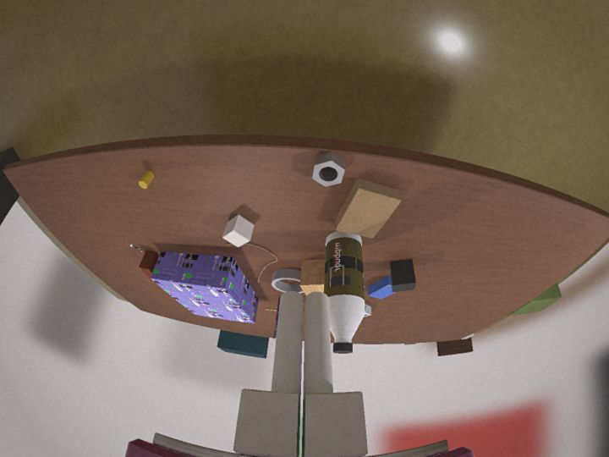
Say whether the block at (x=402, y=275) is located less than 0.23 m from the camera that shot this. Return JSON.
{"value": false}
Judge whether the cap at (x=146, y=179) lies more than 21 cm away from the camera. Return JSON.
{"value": true}
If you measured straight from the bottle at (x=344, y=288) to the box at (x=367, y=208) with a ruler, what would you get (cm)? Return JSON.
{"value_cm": 12.4}
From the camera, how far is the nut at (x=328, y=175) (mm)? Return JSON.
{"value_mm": 323}
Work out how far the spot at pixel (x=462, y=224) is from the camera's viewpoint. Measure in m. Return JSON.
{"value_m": 0.385}
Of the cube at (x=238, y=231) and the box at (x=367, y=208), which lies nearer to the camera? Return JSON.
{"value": "box"}
